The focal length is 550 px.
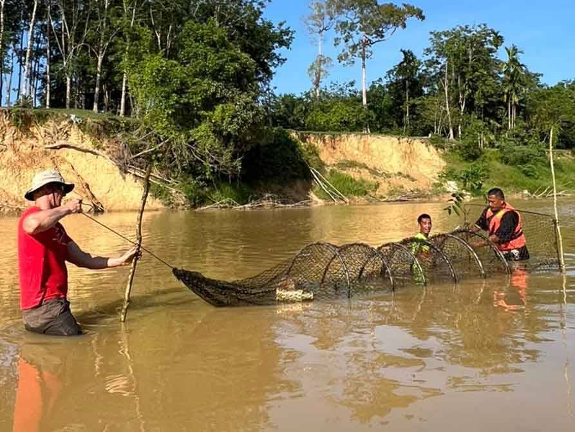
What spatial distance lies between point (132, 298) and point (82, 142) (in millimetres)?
20502

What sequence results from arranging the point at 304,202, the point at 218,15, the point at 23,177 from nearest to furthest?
the point at 23,177 < the point at 304,202 < the point at 218,15

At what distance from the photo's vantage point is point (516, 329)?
18.4 ft

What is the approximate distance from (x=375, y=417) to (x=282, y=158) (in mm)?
29729

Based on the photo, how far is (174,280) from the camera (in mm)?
8871

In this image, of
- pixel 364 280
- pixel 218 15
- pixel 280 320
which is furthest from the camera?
pixel 218 15

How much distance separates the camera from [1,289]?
8.11 m

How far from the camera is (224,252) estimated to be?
12080mm

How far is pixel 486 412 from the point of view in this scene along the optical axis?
3.64m

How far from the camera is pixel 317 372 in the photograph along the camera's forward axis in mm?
4502

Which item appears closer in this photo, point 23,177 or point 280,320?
point 280,320

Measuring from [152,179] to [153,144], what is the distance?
5.64 feet

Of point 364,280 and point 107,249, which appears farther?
point 107,249

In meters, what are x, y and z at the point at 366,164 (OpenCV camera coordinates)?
(5.38, -3.52, 37.22)

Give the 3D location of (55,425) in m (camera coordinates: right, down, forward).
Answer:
(-1.54, 1.38, 3.63)

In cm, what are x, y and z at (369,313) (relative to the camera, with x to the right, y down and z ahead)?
(98, 116, 653)

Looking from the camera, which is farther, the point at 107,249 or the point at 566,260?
the point at 107,249

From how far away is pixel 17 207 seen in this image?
897 inches

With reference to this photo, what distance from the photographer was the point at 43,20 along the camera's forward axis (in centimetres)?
4187

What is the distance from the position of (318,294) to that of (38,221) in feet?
12.3

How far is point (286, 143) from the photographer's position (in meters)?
34.2

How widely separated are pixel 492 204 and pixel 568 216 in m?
12.3

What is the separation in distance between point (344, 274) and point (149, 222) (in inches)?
496
